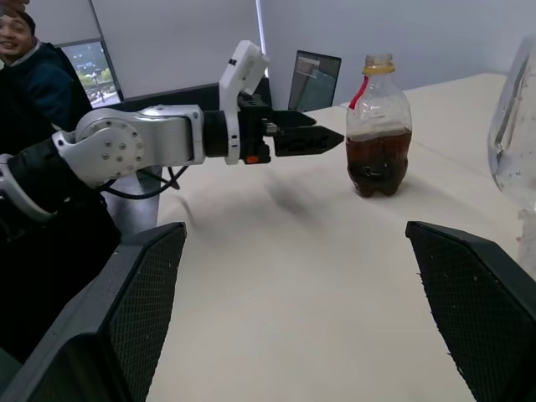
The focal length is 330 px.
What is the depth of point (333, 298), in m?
0.261
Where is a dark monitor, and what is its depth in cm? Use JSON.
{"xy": [97, 353], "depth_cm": 5.7}
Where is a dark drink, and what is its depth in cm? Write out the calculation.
Position in the image: (377, 159)
Edges: (348, 165), (407, 161)
Size in the image = √((407 − 348)² + (165 − 161)²) = 59 px
Physical size ≈ 6.6 cm
Depth = focal length × physical size / size in the image = 330 × 6.6 / 59 = 36.9 cm
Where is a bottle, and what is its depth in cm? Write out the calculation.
Position in the image: (378, 117)
Edges: (378, 54), (378, 191)
Size in the image = 191 − 54 = 137 px
Physical size ≈ 14.4 cm
Depth = focal length × physical size / size in the image = 330 × 14.4 / 137 = 34.7 cm
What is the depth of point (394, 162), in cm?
36.2
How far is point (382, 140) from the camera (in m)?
0.349
